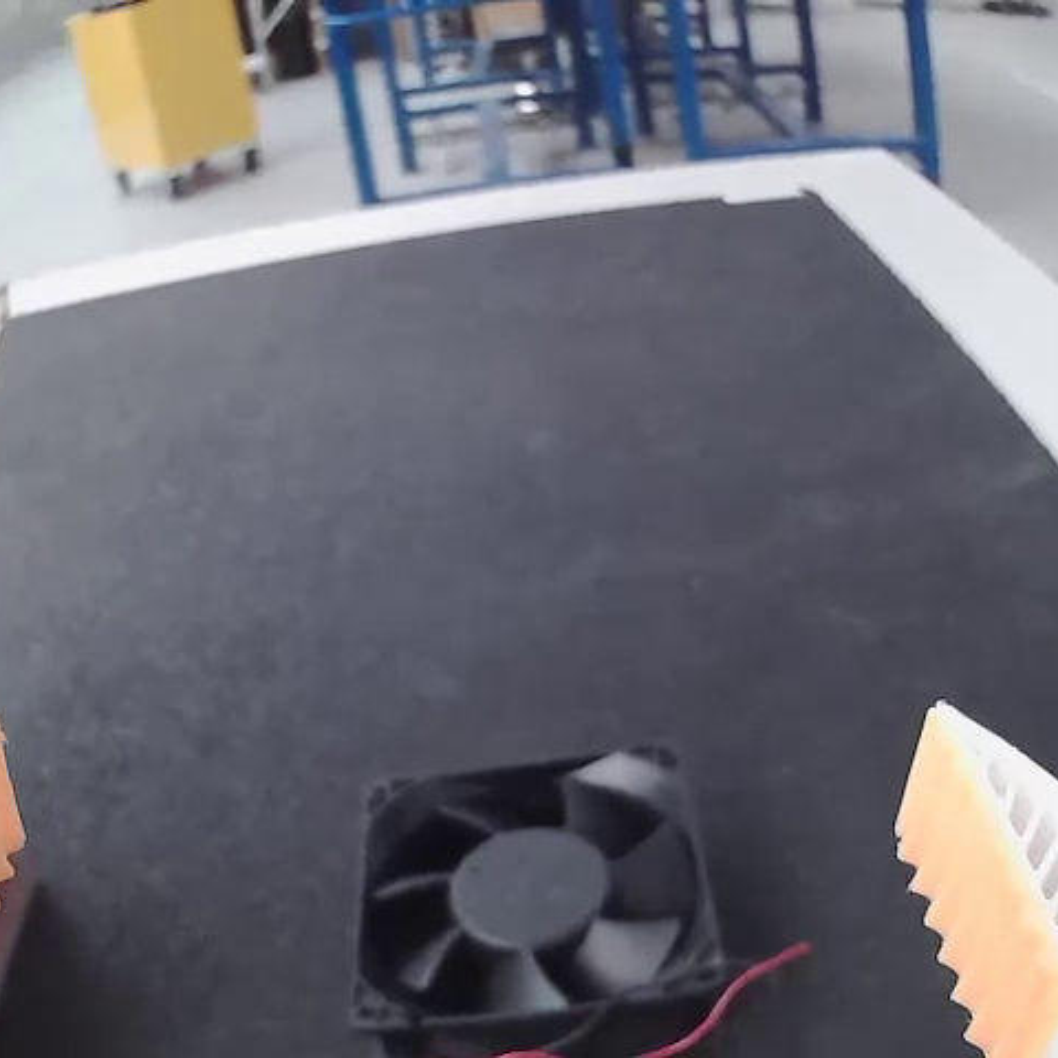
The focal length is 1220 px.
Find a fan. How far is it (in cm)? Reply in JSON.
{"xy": [534, 893], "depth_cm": 30.6}
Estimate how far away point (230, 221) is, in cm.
353.3
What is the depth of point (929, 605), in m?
0.42
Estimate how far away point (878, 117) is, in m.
3.61
